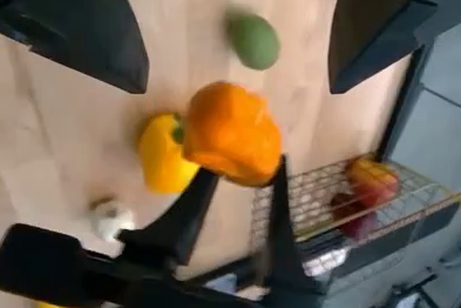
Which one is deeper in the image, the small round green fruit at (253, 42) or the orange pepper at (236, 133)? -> the small round green fruit
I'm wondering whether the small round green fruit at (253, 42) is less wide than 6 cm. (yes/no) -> yes
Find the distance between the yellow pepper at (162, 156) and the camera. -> 37 cm
